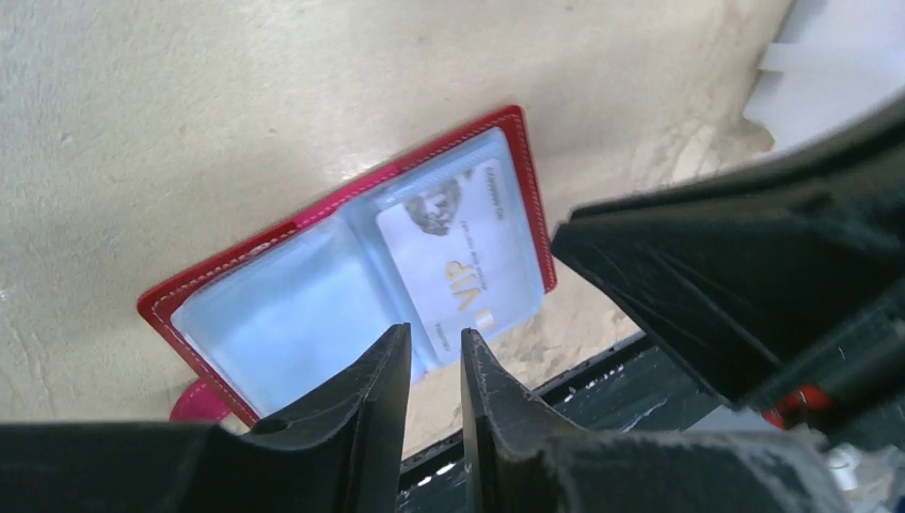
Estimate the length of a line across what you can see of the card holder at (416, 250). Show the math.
True span ≈ 16.0 cm
Edge pixels: (204, 377), (539, 199)
Span in the image = √((539 - 204)² + (377 - 199)²) = 379 px
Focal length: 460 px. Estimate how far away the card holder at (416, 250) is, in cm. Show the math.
Distance from the camera = focal length × true span / span in the image = 460 × 16.0 / 379 = 19.4 cm
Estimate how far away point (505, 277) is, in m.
0.217
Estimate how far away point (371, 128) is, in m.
0.168
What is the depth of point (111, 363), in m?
0.156
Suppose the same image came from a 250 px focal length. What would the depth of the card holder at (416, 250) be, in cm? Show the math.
Distance from the camera = focal length × true span / span in the image = 250 × 16.0 / 379 = 10.6 cm
